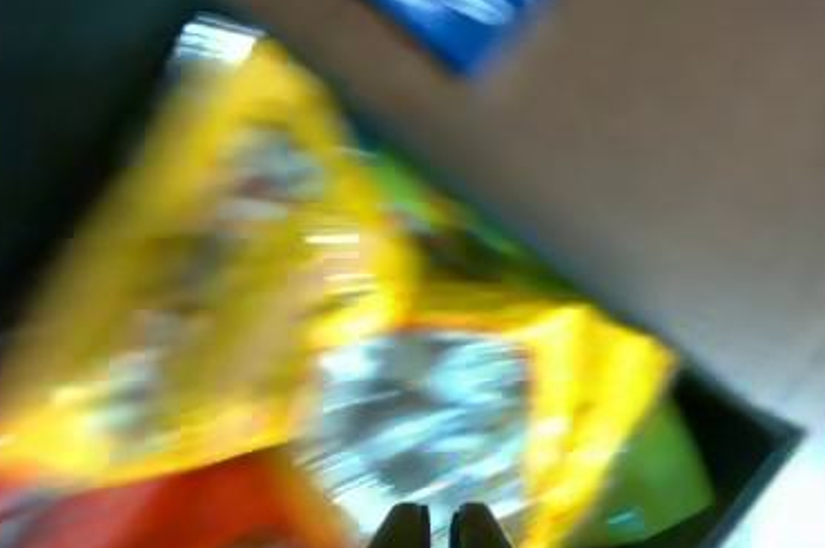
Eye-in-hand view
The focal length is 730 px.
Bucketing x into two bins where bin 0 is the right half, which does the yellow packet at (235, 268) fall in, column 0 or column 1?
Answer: column 1
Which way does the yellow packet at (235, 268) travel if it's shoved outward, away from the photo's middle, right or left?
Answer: left
